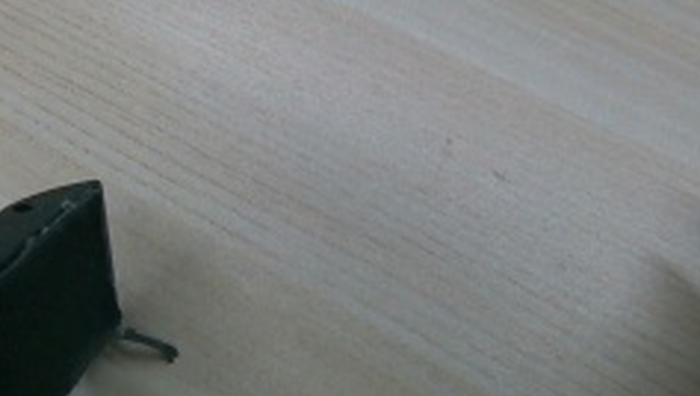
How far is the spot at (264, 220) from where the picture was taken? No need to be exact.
~13 centimetres
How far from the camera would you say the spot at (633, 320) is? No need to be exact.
~12 centimetres
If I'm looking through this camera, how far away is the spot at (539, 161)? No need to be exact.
~13 centimetres
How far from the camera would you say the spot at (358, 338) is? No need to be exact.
~12 centimetres
